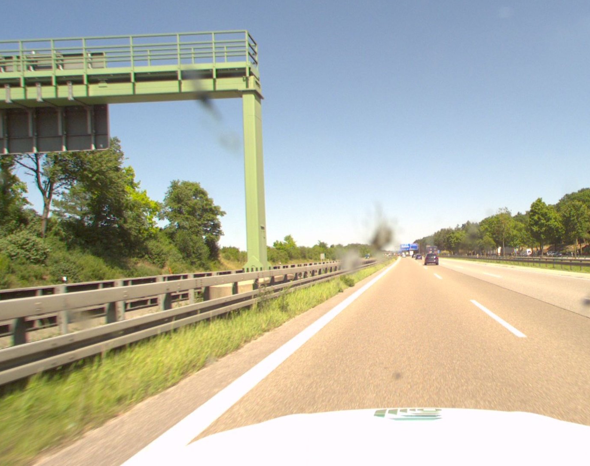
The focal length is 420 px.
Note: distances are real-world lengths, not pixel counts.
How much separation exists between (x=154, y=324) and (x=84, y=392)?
1.97 meters

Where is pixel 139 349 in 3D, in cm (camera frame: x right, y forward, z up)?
(-188, 598, -149)

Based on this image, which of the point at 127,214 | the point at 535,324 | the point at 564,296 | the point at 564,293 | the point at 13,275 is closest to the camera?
the point at 535,324

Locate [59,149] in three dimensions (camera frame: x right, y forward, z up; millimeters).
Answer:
(-7619, 16914, 2774)

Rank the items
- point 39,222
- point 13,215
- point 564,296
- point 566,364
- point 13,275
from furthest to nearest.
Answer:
point 39,222
point 13,215
point 13,275
point 564,296
point 566,364

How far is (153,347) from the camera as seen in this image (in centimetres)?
626

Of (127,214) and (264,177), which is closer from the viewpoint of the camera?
(264,177)

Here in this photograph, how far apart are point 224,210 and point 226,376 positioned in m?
58.3

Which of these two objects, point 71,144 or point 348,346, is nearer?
point 348,346

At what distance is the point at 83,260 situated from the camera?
4015cm

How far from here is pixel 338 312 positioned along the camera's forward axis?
10.8 metres

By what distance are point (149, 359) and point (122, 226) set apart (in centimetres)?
4310

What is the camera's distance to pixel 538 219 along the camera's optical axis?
205 ft

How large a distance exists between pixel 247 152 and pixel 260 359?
9068 mm

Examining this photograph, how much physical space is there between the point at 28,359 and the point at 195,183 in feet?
203

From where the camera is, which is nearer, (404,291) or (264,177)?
(264,177)

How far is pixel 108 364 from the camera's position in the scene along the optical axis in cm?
535

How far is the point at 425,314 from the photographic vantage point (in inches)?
375

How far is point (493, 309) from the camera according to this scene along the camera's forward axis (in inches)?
382

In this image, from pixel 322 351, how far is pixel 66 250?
39856mm

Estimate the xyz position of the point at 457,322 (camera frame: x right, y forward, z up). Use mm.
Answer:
(3389, 8131, -1857)

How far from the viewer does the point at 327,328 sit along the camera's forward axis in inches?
333

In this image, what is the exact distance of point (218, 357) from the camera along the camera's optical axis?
6.45 m
